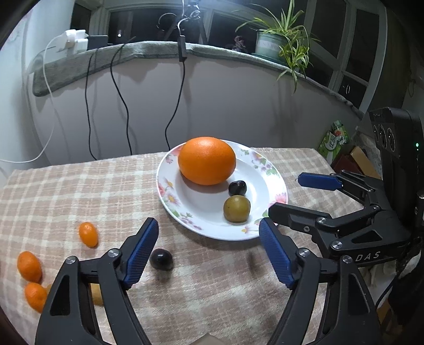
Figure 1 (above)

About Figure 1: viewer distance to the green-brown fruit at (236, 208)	180 mm
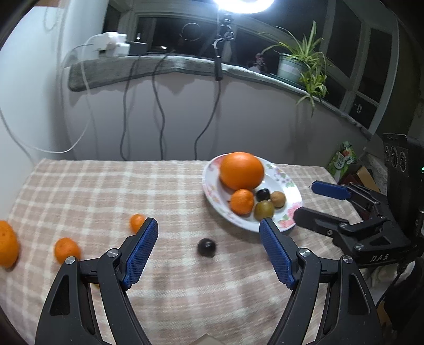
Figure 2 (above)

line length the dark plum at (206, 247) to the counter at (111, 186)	181 mm
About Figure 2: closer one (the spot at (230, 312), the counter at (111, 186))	the spot at (230, 312)
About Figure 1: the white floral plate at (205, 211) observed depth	201 mm
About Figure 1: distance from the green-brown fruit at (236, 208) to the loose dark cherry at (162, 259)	97 mm
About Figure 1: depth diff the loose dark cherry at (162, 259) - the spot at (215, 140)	-70 mm
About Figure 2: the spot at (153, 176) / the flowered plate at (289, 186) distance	253 mm
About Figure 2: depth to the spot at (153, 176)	275 mm
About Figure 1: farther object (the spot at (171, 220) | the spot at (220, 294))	the spot at (171, 220)
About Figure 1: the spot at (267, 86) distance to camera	419 mm
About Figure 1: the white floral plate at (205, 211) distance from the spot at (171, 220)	43 mm
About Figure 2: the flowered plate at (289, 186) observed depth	283 mm
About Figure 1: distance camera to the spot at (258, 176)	247 mm
